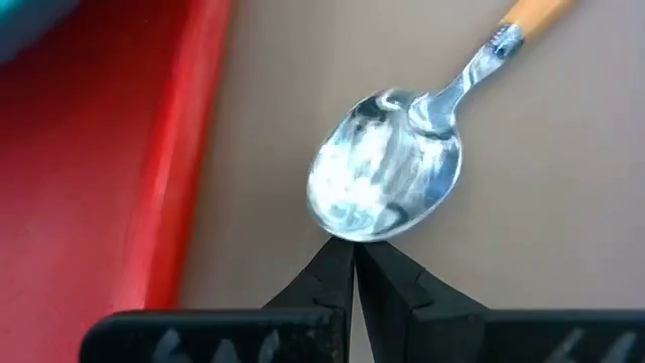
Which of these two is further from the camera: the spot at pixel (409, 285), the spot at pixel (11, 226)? The spot at pixel (11, 226)
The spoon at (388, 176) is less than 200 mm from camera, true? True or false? True
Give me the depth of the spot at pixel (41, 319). 101 mm
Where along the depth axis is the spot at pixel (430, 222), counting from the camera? 119 mm
